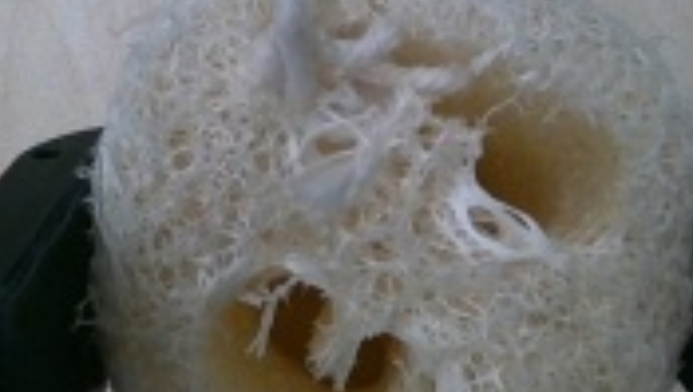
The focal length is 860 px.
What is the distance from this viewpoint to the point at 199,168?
0.249 ft

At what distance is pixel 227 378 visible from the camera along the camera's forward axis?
0.262 feet

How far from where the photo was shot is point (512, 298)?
78mm

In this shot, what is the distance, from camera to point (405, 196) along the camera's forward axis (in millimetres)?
77

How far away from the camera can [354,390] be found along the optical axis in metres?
0.08

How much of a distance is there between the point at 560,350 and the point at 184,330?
3.4 centimetres

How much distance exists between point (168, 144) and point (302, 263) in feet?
0.05

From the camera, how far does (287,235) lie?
0.250ft

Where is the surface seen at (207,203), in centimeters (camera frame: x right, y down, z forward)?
(-1.2, 0.1, 7.6)

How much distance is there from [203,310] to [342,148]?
0.02 m

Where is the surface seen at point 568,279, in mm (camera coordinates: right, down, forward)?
(20, 7, 78)

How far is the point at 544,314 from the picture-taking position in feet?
0.26

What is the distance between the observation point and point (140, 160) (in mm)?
77

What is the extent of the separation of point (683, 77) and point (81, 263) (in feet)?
0.39

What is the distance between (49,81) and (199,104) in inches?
3.91

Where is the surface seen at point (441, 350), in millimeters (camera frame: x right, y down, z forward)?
(8, 13, 77)

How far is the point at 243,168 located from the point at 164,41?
14 mm

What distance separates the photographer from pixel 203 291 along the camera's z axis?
7.7 centimetres
